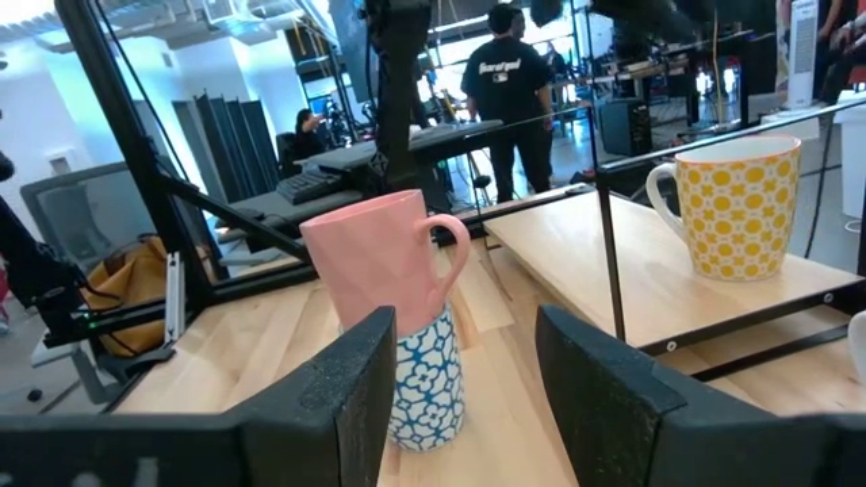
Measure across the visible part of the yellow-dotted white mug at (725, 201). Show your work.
Real span ≈ 12.3 cm
Edges: (723, 142), (729, 280)
Span in pixels = √((729 − 723)² + (280 − 142)²) = 138 px
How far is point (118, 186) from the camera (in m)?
1.50
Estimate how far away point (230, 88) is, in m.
4.46
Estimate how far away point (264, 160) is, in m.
4.69
